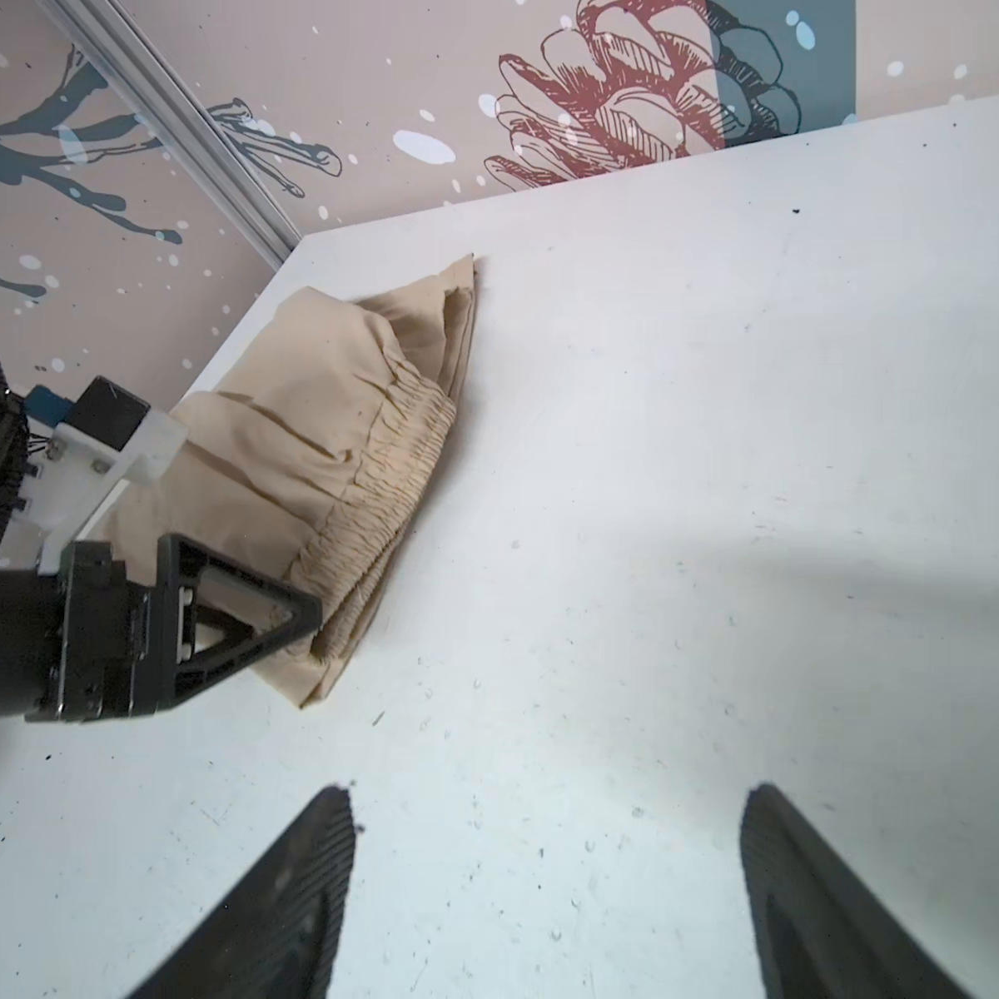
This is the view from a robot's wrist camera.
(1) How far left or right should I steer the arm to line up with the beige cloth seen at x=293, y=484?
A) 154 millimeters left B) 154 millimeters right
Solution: A
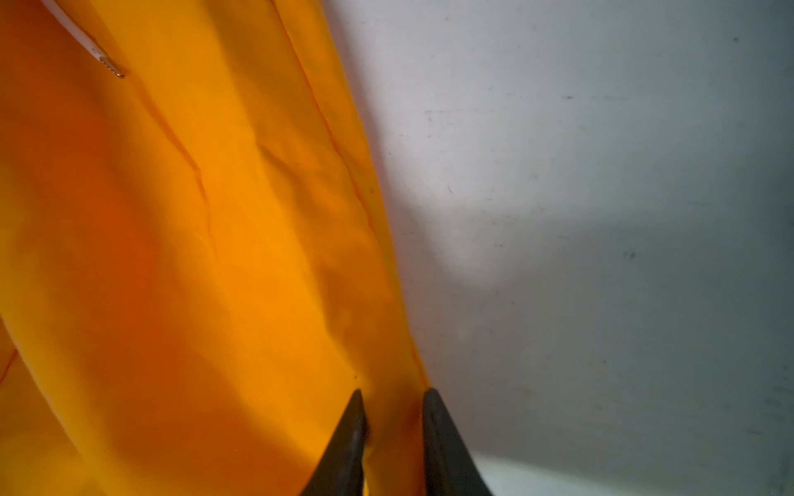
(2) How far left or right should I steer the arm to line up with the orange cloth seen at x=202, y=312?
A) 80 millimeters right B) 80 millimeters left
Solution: B
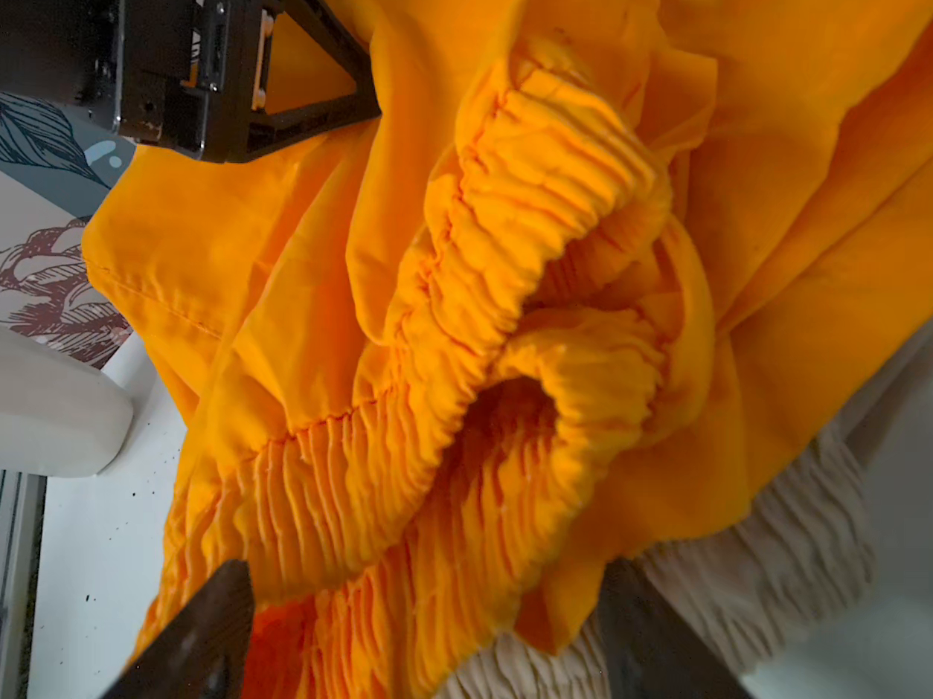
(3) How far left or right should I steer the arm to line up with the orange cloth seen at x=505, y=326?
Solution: 17 millimeters right
